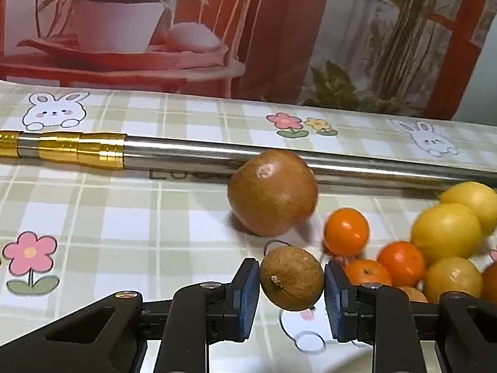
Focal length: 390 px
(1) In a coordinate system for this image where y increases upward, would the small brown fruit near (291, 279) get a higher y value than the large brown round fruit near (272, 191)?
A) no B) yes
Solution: A)
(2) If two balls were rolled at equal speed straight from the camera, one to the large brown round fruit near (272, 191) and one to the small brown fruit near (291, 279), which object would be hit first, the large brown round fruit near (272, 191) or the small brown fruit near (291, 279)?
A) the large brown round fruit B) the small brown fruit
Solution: B)
